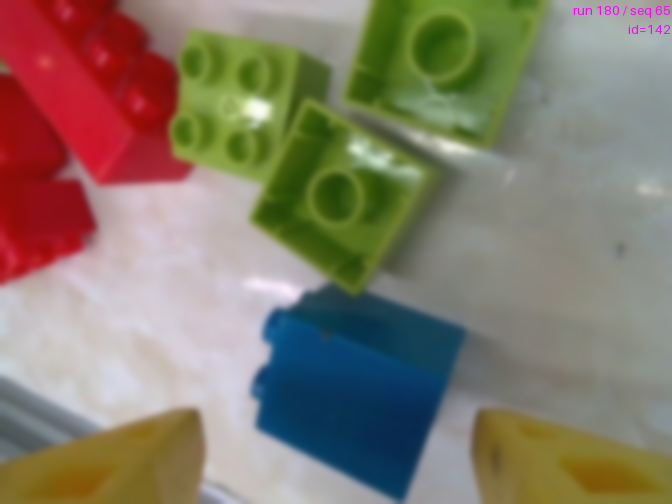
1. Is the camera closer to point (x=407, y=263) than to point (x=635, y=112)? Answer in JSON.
{"answer": false}
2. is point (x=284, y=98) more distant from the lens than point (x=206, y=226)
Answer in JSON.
{"answer": false}
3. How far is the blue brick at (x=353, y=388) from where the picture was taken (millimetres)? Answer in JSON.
{"answer_mm": 95}
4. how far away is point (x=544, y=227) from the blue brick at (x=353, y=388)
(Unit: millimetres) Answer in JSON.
{"answer_mm": 57}
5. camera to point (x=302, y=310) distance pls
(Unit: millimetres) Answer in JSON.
{"answer_mm": 103}
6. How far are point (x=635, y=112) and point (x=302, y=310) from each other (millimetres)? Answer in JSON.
{"answer_mm": 83}
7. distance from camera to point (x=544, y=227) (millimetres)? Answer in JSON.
{"answer_mm": 105}
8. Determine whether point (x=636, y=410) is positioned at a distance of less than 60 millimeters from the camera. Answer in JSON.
{"answer": false}
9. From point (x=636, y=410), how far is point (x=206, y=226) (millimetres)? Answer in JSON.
{"answer_mm": 124}
